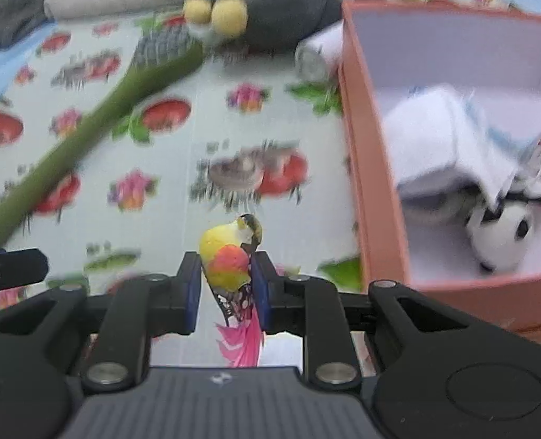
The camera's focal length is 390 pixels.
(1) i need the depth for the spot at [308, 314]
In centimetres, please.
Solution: ~8.3 centimetres.
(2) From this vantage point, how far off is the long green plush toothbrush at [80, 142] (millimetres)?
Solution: ~418 millimetres.
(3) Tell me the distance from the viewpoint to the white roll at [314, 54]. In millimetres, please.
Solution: ~444 millimetres.
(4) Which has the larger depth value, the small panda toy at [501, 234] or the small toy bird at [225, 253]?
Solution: The small panda toy.
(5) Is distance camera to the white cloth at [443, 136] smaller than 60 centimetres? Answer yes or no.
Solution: Yes.
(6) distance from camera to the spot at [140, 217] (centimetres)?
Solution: ~37.2 centimetres.
